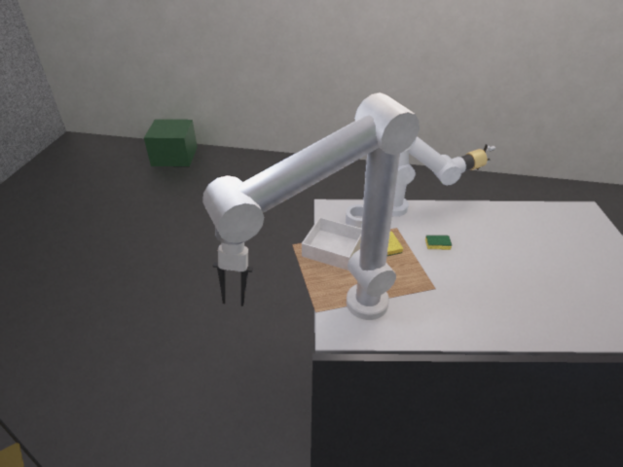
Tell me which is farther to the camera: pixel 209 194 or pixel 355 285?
pixel 355 285

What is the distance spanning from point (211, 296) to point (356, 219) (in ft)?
4.427

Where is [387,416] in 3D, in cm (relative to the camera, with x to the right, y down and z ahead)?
(22.9, 54.9, 134.6)

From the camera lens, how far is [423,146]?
5.475 feet

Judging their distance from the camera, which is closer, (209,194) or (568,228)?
(209,194)

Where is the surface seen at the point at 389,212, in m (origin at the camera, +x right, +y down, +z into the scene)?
(0.208, -0.056, 1.195)

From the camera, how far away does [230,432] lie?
6.915ft

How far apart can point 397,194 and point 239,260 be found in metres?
0.917

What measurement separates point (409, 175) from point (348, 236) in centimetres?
33.1

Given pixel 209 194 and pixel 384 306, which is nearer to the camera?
pixel 209 194

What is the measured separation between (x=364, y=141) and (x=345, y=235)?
0.752m

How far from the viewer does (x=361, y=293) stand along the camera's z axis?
140.2 centimetres

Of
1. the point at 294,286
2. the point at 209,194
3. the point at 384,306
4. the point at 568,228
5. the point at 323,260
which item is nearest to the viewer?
the point at 209,194

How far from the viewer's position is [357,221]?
1748mm

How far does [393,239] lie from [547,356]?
66.9cm

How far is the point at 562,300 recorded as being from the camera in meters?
1.505

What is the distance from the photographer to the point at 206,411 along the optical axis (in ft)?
7.177

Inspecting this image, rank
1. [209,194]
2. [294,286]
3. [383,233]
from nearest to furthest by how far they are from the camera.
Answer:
[209,194]
[383,233]
[294,286]

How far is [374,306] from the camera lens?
1426 mm

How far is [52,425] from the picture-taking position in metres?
2.124

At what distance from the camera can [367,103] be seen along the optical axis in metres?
1.046

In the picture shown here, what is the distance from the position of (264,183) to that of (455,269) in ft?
3.003

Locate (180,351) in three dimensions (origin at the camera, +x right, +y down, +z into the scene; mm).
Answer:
(-712, 643, 2446)
